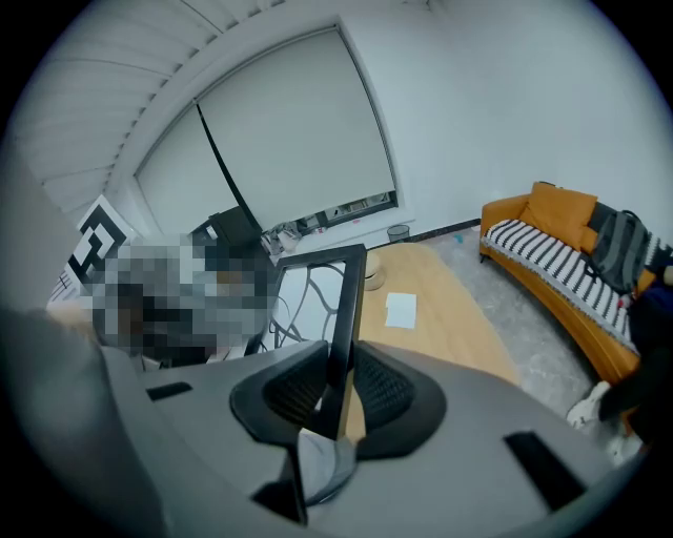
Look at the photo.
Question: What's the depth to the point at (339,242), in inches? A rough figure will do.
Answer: 64 in

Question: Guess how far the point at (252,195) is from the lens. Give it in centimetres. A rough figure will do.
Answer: 162 cm

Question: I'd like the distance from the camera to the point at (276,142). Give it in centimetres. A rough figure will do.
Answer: 128 cm

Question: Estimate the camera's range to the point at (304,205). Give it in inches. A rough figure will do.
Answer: 65 in

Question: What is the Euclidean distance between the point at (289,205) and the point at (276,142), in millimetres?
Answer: 685 mm

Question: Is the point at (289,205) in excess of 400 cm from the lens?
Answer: No

